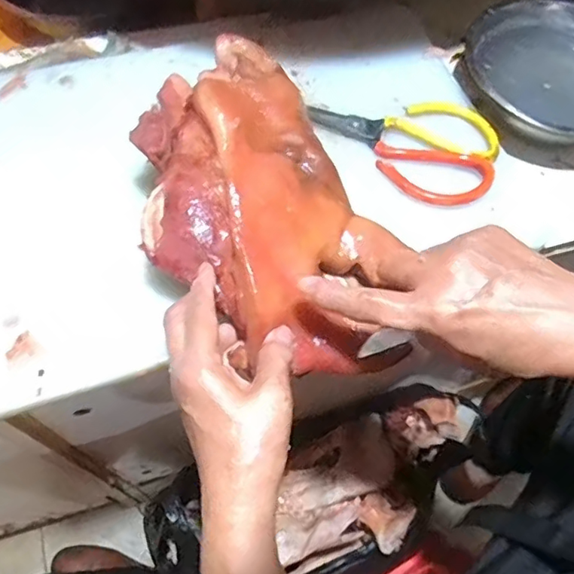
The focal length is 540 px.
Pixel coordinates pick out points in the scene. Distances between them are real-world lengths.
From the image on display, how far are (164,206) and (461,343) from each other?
223 millimetres

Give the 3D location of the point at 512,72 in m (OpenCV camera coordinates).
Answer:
(0.227, -0.215, 0.547)

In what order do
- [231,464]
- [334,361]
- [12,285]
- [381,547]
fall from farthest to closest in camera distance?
[381,547] → [12,285] → [334,361] → [231,464]

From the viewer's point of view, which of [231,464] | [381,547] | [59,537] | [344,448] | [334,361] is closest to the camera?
[231,464]

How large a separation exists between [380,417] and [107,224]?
482 millimetres

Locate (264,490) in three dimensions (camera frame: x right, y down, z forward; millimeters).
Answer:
(-12, 112, 301)

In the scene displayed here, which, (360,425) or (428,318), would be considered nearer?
(428,318)

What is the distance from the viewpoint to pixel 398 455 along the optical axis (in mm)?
746

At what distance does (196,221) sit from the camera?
0.378m

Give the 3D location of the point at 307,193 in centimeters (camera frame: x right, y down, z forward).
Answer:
(1.5, -6.9, 40.5)

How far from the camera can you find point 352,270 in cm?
40.2

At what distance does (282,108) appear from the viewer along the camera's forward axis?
1.374 feet

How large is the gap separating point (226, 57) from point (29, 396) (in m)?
0.311

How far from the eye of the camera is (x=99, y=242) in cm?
45.6

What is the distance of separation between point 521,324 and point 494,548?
28.5 cm

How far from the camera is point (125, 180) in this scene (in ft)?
1.622

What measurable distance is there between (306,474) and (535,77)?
535mm

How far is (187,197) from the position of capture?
1.268 ft

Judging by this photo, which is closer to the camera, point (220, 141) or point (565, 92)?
point (220, 141)

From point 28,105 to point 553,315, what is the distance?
0.485 metres

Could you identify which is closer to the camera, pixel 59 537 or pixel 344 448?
pixel 344 448

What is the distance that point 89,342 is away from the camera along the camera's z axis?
1.338ft

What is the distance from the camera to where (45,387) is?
38.2 cm
